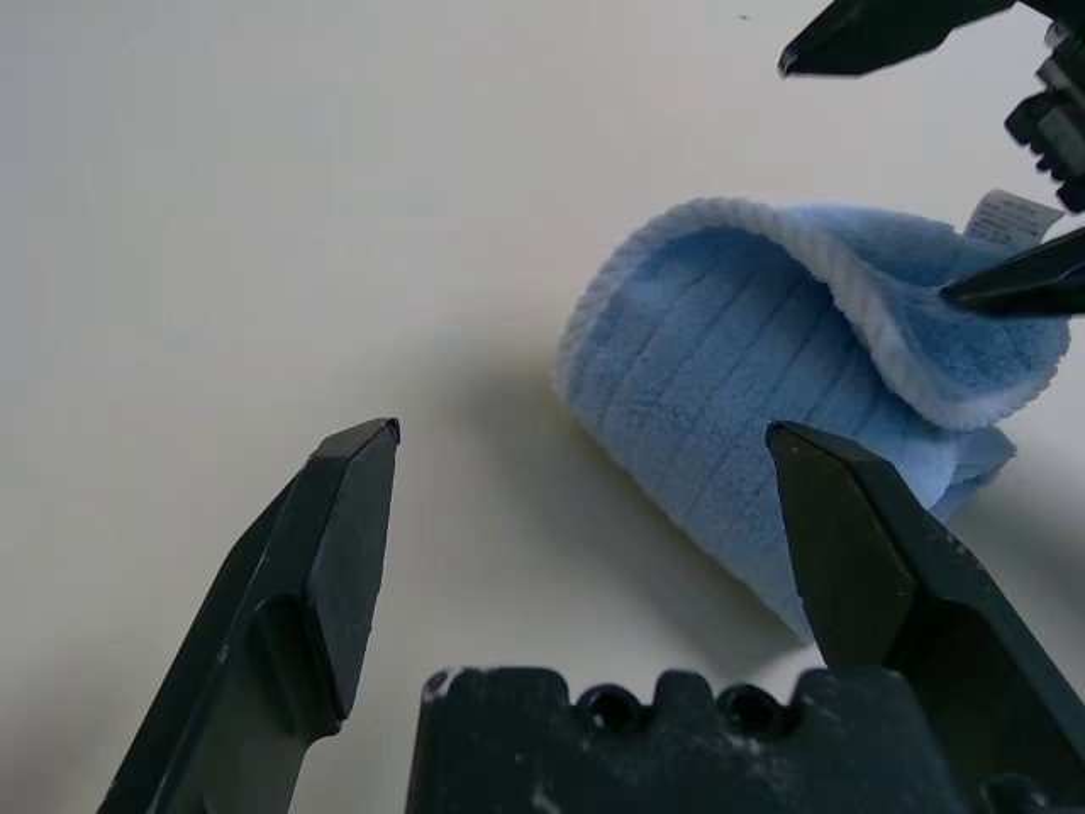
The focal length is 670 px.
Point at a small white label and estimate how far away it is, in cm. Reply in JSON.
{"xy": [1012, 214], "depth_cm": 20.1}
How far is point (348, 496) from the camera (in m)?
0.097
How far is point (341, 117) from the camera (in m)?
0.306
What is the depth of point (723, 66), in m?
0.384
